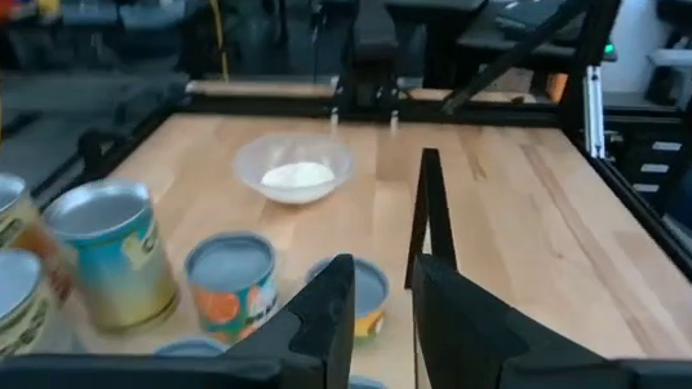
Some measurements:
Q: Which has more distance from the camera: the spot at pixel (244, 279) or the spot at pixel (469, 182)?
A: The spot at pixel (469, 182)
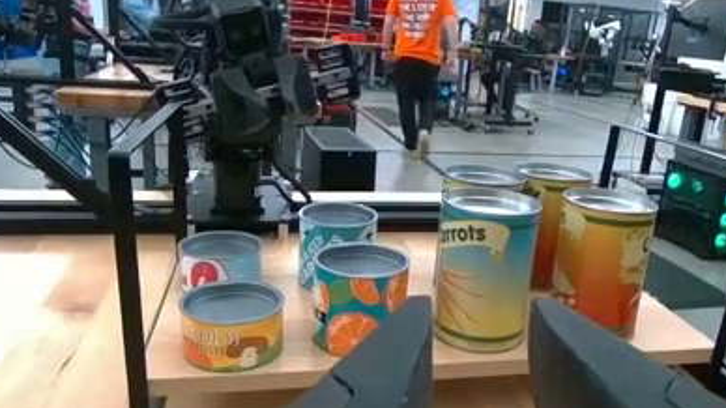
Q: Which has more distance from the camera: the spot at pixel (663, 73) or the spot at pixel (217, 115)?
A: The spot at pixel (663, 73)
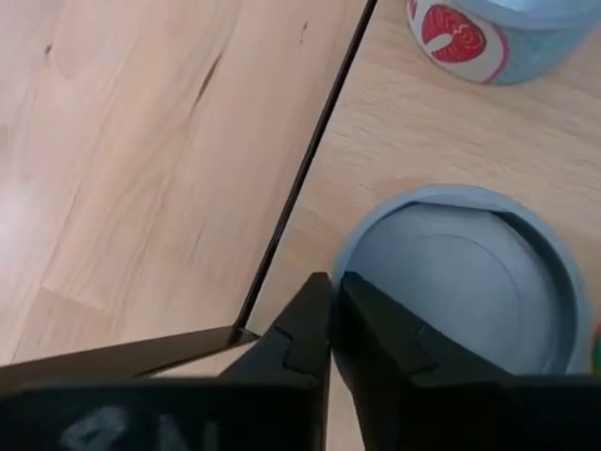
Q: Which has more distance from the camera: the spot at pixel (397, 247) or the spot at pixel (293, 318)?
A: The spot at pixel (397, 247)
